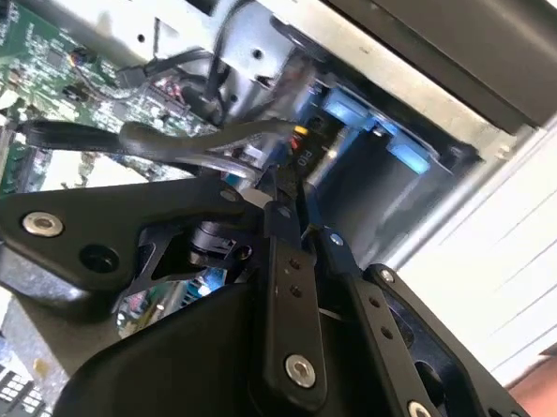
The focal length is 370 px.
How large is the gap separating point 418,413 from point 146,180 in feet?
0.961

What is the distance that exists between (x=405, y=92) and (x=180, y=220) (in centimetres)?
8.5

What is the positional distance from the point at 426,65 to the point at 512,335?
372 millimetres

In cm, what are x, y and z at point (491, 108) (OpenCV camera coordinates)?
(7.2, -3.4, 12.4)

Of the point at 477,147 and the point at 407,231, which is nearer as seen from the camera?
the point at 477,147

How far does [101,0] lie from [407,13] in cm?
24.8

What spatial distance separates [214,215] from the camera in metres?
0.101

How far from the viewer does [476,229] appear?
1.087ft

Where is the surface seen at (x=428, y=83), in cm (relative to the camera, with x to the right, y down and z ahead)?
(5.0, -4.1, 12.2)

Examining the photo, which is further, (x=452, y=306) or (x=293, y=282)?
(x=452, y=306)

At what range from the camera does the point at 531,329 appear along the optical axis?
1.237ft

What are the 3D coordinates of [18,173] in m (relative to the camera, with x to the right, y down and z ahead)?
(-0.221, -0.029, 0.310)

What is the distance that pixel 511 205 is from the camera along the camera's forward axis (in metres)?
0.318

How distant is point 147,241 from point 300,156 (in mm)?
87

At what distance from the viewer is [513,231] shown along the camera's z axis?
1.078 feet

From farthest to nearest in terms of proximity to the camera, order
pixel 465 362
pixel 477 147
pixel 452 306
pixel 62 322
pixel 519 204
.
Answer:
pixel 452 306, pixel 519 204, pixel 477 147, pixel 465 362, pixel 62 322

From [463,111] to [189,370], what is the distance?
0.117 m

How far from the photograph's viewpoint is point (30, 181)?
1.066 ft

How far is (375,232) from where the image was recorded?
0.193 metres

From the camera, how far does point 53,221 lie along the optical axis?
7.2cm

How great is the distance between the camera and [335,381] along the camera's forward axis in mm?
73

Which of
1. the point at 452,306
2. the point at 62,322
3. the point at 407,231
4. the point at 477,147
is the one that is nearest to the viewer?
the point at 62,322
